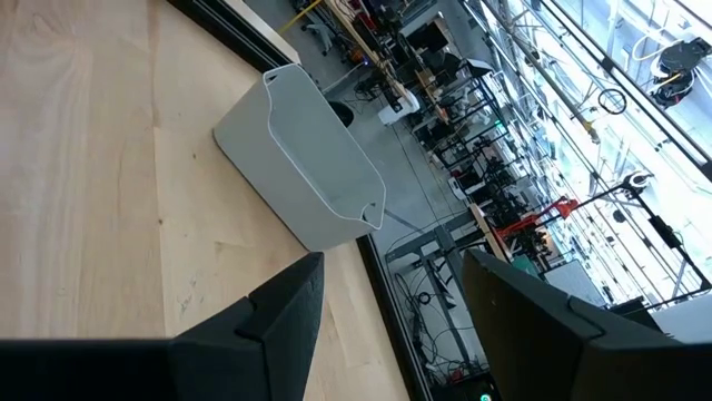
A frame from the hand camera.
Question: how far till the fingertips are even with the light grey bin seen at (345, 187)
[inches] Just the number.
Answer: 14.9

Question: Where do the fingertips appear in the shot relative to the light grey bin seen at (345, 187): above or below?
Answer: below

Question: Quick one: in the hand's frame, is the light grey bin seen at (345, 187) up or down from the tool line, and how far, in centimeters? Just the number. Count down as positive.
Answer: 10.0

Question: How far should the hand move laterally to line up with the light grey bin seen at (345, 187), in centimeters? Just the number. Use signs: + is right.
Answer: -2.9

